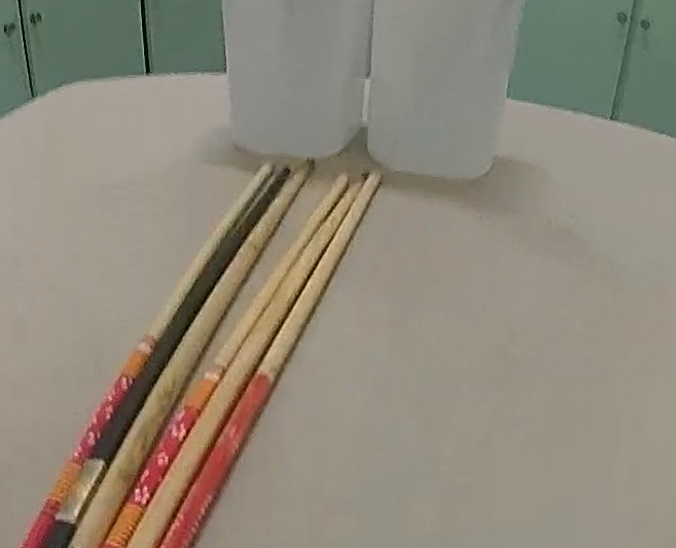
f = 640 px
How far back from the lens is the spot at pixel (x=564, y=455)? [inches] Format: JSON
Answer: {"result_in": 6.3}
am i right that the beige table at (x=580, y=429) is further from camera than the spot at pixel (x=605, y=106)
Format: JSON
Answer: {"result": false}
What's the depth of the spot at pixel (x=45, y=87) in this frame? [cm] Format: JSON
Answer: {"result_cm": 149.7}
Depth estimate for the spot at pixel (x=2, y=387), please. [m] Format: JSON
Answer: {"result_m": 0.183}
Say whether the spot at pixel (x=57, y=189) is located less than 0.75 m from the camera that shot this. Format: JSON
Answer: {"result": true}
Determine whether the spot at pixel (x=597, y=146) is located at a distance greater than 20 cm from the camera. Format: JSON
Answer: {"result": true}
